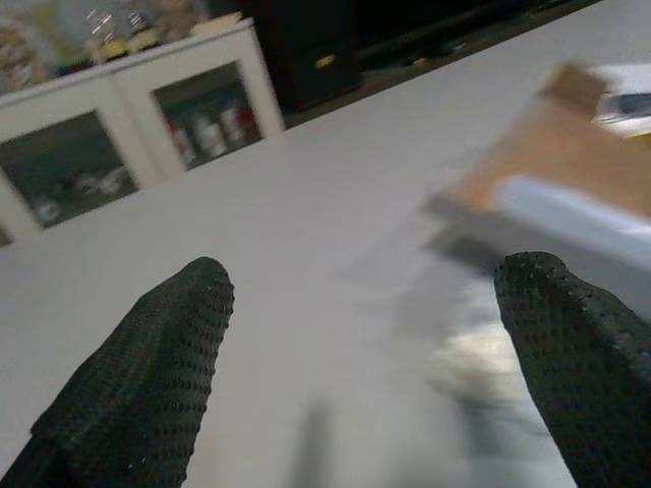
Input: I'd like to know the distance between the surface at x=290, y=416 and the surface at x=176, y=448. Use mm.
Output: Approximately 158 mm.
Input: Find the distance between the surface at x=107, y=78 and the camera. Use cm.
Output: Looks like 85.6 cm.
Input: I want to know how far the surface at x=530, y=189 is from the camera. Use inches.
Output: Approximately 6.6 in.
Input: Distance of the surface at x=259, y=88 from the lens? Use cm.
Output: Somewhere near 101.4 cm.
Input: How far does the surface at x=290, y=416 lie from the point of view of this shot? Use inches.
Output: Looks like 8.5 in.
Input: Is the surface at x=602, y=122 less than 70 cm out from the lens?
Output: yes
